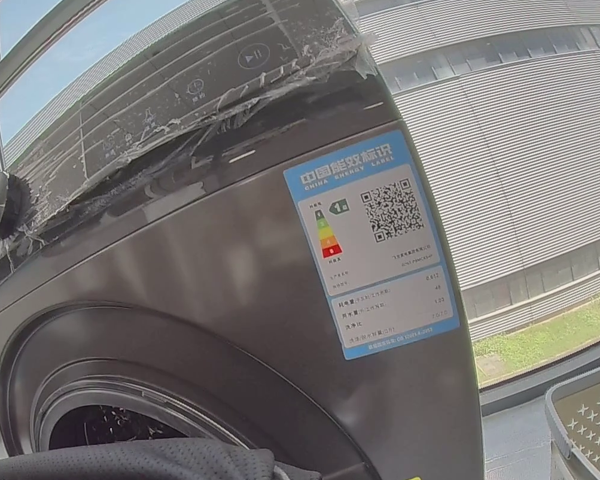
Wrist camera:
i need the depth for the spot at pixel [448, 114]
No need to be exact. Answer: Roughly 91 cm from the viewpoint.
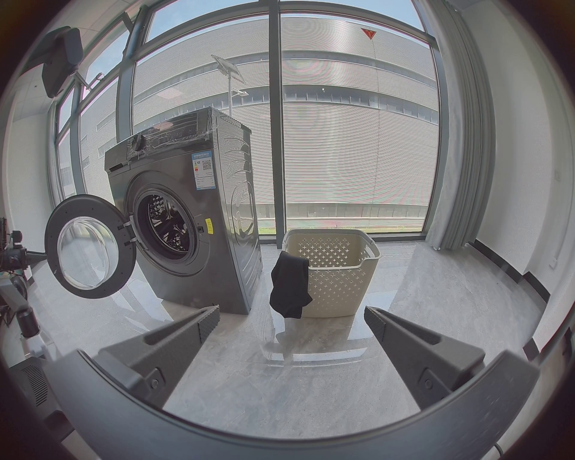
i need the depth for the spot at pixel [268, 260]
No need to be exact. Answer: Roughly 111 cm from the viewpoint.
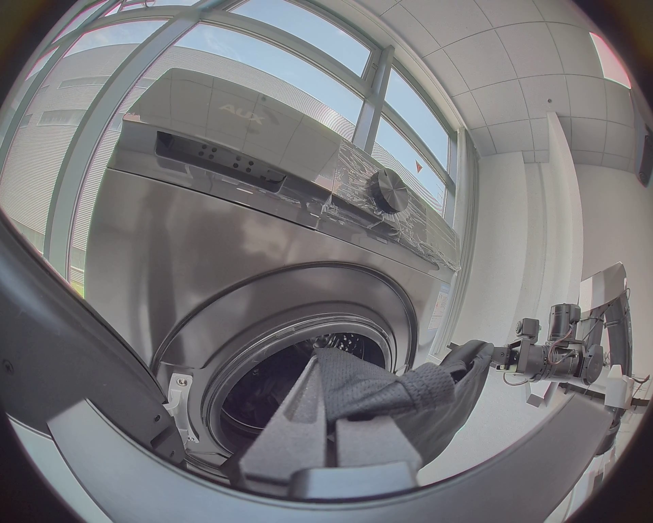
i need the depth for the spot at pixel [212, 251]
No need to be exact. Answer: Roughly 13 cm from the viewpoint.
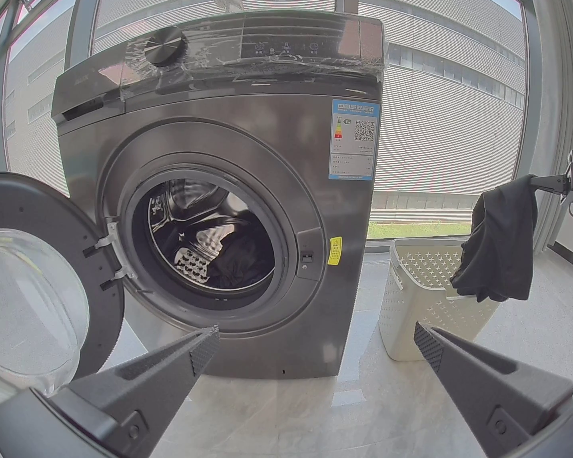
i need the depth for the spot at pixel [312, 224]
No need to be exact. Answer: Roughly 33 cm from the viewpoint.
